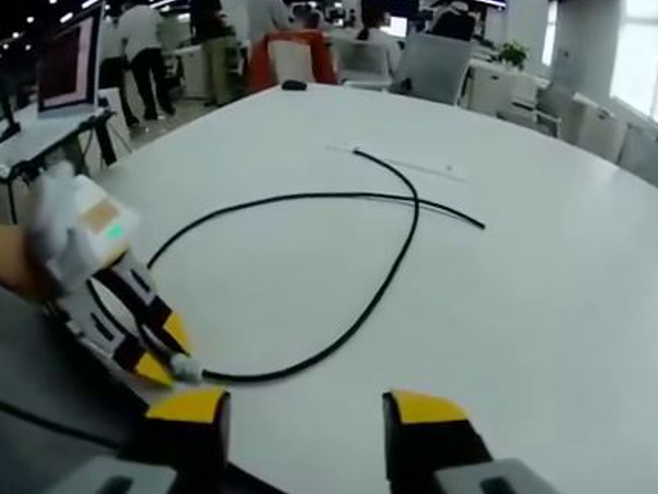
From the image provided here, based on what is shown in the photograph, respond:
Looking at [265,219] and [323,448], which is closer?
[323,448]

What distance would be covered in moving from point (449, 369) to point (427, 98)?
55.79 inches

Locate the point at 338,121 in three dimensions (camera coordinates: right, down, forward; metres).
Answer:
(0.029, -0.331, 0.805)

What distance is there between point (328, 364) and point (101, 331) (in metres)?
0.200

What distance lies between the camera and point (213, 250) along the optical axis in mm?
405

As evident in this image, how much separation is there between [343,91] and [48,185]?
1132 mm

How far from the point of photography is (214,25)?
2919 mm

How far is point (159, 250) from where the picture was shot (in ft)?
1.298

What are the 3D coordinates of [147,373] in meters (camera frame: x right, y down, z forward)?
(-0.150, 0.106, 0.222)

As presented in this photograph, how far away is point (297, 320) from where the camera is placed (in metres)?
0.325

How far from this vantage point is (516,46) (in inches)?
94.94

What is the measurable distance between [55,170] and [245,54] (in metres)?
3.955

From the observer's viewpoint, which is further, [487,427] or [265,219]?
[265,219]

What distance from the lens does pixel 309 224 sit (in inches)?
17.79

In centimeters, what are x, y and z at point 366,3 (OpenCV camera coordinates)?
(40.7, -239.4, 249.8)

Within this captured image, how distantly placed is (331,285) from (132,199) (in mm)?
409

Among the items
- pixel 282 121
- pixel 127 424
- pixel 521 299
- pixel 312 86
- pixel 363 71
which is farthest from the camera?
pixel 363 71

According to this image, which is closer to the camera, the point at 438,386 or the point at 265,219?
the point at 438,386

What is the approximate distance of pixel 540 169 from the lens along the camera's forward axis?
666 mm

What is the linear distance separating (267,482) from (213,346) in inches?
5.71

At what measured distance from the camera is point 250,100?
1005 mm

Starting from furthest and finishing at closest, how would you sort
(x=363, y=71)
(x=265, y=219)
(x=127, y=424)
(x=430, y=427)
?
1. (x=363, y=71)
2. (x=265, y=219)
3. (x=127, y=424)
4. (x=430, y=427)

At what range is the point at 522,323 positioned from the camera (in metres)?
0.320
